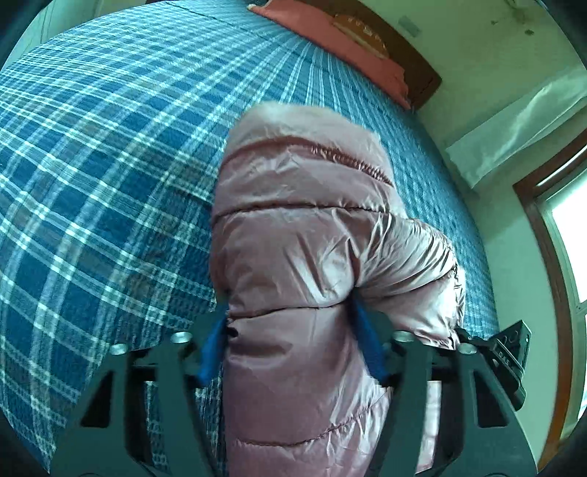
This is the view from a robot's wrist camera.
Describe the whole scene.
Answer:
A two-fingered gripper is at a shiny pink puffer jacket on a bed with a blue plaid cover. Reddish-orange pillows lie at the far end by a wooden headboard. A window with a wooden frame is on the right.
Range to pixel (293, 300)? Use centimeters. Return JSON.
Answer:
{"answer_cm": 8.9}
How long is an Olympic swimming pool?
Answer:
An Olympic swimming pool is 50 metres long.
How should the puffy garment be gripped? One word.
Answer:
Gently
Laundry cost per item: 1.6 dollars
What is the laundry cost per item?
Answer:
The laundry cost is 1.6 dollars per item.
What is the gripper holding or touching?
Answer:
A shiny pink puffer jacket
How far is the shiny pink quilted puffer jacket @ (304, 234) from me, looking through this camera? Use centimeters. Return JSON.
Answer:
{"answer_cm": 8.9}
